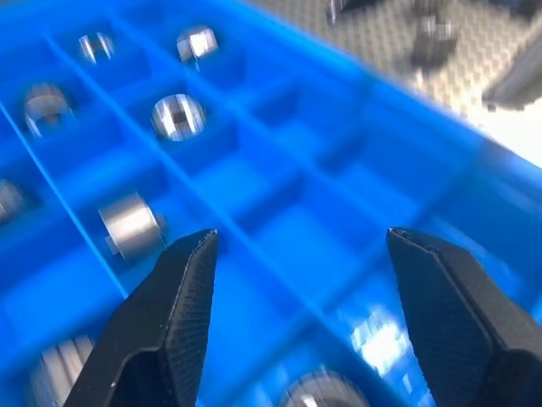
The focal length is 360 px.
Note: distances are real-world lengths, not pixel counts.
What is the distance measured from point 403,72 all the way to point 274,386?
0.907ft

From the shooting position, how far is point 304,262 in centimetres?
17.7

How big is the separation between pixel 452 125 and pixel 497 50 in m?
0.224

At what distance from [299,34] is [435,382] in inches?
8.13

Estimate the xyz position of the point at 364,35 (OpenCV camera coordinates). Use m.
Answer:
(0.092, -0.165, 0.349)

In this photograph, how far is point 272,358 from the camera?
14.2 cm

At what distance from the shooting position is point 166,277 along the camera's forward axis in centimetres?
7.4

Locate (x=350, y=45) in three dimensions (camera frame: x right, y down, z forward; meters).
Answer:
(0.076, -0.150, 0.338)

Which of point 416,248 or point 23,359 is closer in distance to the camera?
point 416,248

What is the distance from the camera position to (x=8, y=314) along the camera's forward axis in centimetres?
16.3

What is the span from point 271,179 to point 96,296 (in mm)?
111

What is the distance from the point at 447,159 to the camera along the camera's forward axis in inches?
6.82

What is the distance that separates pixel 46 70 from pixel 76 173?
0.342 ft

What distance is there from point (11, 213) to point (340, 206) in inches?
6.75

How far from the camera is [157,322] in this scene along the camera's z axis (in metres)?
0.063

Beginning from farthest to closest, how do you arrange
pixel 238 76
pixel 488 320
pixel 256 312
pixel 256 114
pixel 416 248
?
pixel 238 76
pixel 256 114
pixel 256 312
pixel 416 248
pixel 488 320

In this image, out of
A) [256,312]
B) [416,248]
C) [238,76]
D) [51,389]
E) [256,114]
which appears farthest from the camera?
[238,76]

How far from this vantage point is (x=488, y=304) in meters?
0.065

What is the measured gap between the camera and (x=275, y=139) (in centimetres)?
19.1

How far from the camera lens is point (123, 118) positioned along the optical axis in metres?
0.205

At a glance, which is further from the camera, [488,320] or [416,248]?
[416,248]

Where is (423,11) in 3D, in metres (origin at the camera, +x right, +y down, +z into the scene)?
(0.156, -0.196, 0.362)

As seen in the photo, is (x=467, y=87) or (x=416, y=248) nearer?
(x=416, y=248)
